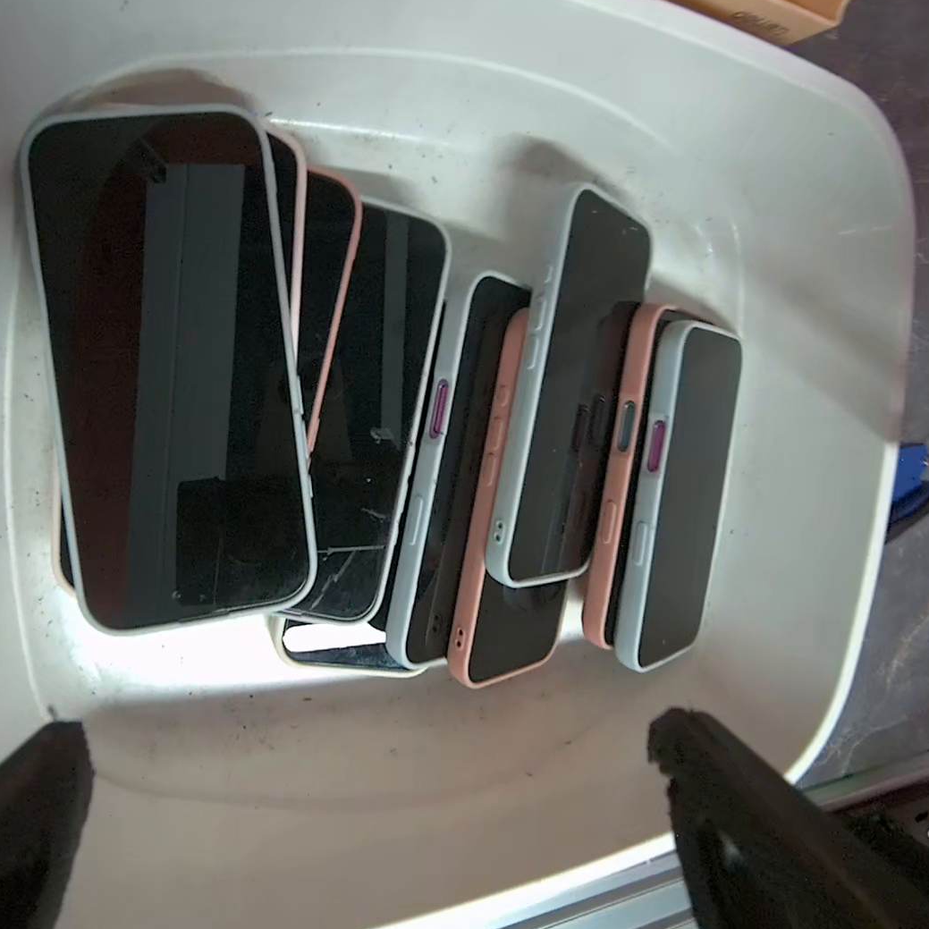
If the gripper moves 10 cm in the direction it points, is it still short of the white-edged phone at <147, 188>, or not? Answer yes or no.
Yes.
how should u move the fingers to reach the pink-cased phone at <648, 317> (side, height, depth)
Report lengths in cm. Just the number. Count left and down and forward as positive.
[-11.8, -0.1, 18.8]
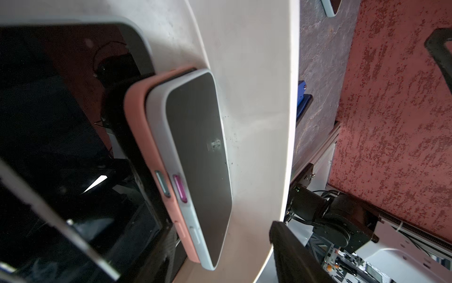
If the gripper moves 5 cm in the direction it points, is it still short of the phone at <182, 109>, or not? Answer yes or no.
No.
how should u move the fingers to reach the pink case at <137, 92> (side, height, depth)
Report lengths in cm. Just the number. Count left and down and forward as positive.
[4.2, -7.3, 1.5]
